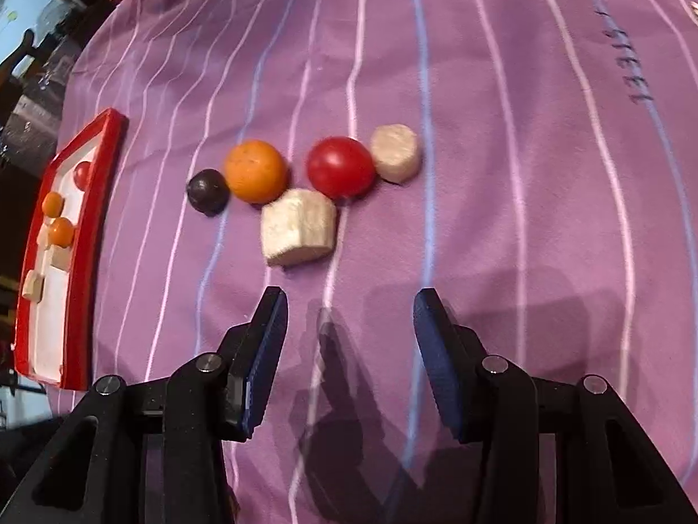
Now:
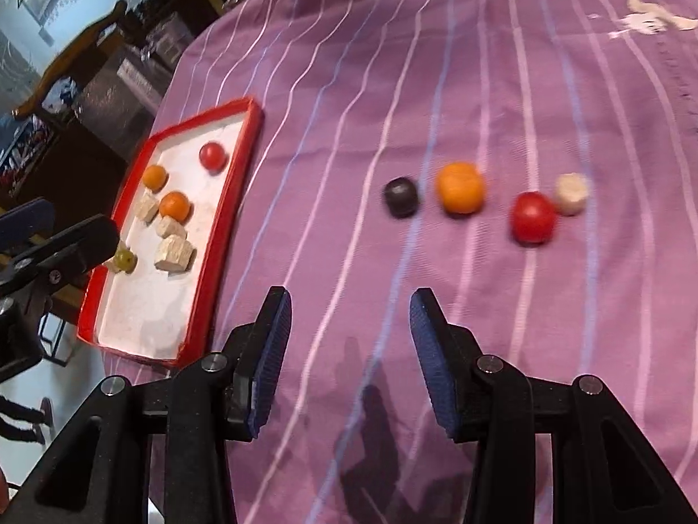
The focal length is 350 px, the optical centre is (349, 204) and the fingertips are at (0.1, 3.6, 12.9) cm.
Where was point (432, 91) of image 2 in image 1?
[258, 59]
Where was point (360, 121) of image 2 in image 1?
[191, 111]
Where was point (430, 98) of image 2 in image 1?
[255, 67]
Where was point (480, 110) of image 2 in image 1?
[304, 67]
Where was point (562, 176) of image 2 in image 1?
[380, 129]
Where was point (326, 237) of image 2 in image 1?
[158, 244]
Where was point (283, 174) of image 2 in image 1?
[131, 183]
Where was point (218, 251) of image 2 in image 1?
[84, 271]
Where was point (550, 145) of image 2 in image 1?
[378, 91]
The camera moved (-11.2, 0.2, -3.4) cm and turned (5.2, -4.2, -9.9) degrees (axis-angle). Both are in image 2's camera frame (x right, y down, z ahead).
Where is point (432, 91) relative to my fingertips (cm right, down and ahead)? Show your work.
Match in image 1: (258, 59)
Lens distortion: too large to triangulate
Estimated depth ~ 30.9 cm
Right of the camera ~ 7.8 cm
Down from the camera ~ -10.5 cm
From the fingertips = (right, down, depth) - fingertips = (7.8, -10.5, 30.9) - (0.1, 3.6, 12.9) = (7.7, -14.1, 18.0) cm
If I closed now, would that point be between the fingertips? no
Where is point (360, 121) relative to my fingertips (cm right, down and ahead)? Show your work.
Match in image 1: (191, 111)
Lens distortion: too large to triangulate
Estimated depth ~ 32.2 cm
Right of the camera ~ 1.1 cm
Down from the camera ~ -7.8 cm
From the fingertips = (right, down, depth) - fingertips = (1.1, -7.8, 32.2) - (0.1, 3.6, 12.9) = (1.0, -11.4, 19.3) cm
If I closed now, would that point be between the fingertips? no
